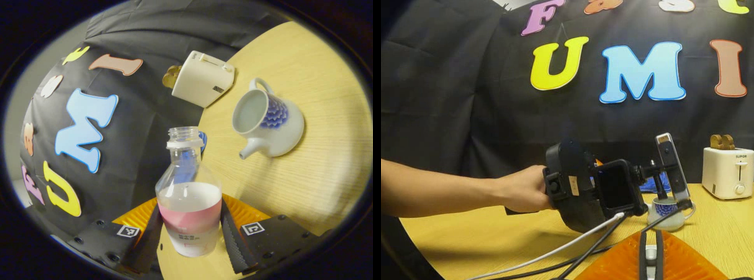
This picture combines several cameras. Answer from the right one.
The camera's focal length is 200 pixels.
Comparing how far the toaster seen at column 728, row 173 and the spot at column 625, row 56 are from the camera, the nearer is the toaster seen at column 728, row 173.
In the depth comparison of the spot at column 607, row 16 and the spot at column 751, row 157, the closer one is the spot at column 751, row 157.
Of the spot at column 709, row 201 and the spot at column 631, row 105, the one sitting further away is the spot at column 631, row 105.
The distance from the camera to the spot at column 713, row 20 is 23.1 in.
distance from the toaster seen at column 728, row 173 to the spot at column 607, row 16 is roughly 38.3 in
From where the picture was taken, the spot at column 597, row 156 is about 31.8 in away.
